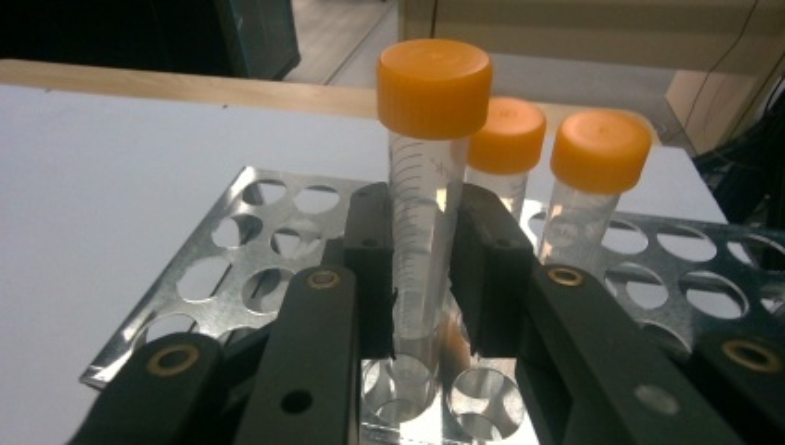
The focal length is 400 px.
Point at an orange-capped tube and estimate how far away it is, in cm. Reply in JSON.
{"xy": [604, 136], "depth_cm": 9.3}
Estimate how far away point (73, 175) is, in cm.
30.3
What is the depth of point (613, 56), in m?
1.281
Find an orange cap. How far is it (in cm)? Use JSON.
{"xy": [434, 73], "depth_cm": 6.3}
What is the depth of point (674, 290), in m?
0.128
